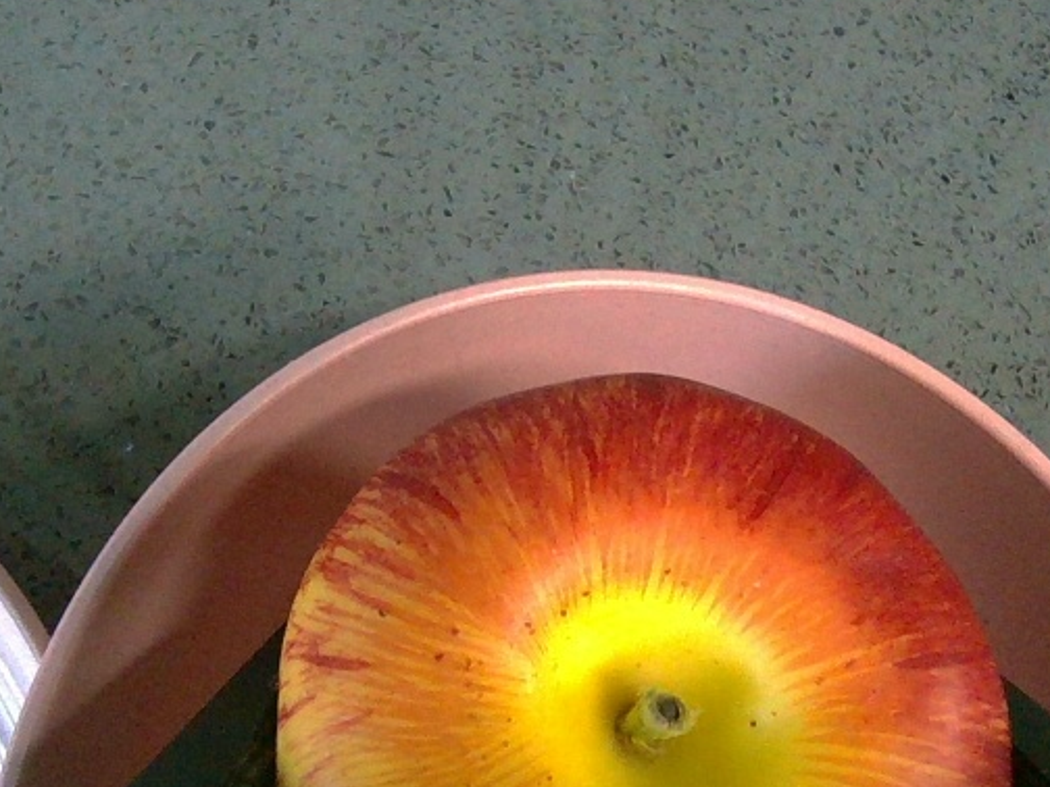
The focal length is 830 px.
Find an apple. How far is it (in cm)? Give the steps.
Position in the image: (632, 669)
Endpoints: (284, 654), (990, 654)
Size in the image = 990 - 284 = 706 px
Real size ≈ 6.2 cm
Depth = focal length * real size / size in the image = 830 * 6.2 / 706 = 7.3 cm
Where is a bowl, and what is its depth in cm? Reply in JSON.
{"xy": [192, 581], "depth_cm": 10.4}
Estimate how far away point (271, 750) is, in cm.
7.1
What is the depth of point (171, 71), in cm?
19.8
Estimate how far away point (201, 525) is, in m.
0.10
